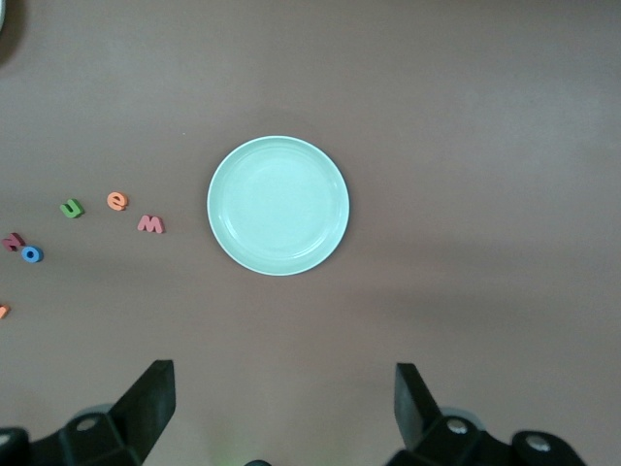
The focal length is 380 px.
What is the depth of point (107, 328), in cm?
59.8
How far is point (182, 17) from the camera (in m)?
0.496
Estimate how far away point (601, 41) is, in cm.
50.6
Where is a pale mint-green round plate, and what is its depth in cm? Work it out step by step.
Position in the image: (277, 196)
Opposite edges: (207, 205), (348, 205)
Size in pixels = 348 - 207 = 141 px
Physical size ≈ 20.0 cm
Depth = focal length × physical size / size in pixels = 380 × 20.0 / 141 = 53.9 cm
